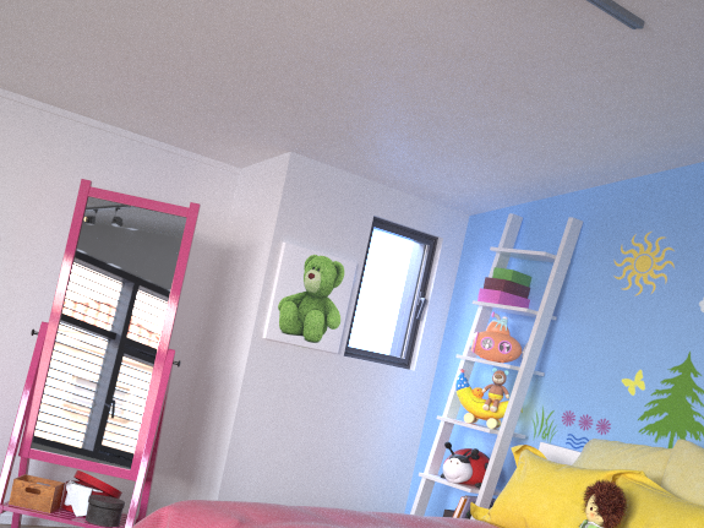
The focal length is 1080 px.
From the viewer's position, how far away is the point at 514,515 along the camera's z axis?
4191 mm

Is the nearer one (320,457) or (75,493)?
(75,493)

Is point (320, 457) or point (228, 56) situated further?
point (320, 457)

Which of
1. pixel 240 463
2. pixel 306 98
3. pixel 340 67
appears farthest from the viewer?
pixel 240 463

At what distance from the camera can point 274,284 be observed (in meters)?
4.90

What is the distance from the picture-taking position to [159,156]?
489 cm

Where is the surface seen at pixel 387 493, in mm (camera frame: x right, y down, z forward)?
(184, 1173, 5482)

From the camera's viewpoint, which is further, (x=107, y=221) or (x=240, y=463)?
(x=240, y=463)

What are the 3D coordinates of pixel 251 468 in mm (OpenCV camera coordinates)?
(-461, 936, 4898)

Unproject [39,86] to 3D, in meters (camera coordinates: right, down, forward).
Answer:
(-1.23, -0.69, 4.34)

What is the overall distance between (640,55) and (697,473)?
5.08 ft

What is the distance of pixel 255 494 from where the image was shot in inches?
194

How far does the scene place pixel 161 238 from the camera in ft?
14.4

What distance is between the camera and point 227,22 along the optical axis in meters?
3.73

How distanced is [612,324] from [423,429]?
1219mm

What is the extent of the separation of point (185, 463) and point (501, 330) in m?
1.61

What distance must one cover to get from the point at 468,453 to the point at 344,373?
0.71 meters

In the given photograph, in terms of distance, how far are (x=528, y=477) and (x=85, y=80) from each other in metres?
2.32

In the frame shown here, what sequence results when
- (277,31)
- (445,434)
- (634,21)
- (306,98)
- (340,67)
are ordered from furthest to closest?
(445,434) > (306,98) > (340,67) > (277,31) > (634,21)

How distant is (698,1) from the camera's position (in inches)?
136

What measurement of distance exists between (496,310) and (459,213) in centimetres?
59

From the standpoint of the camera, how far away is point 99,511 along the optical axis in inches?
162

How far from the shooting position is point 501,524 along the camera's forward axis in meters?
4.26
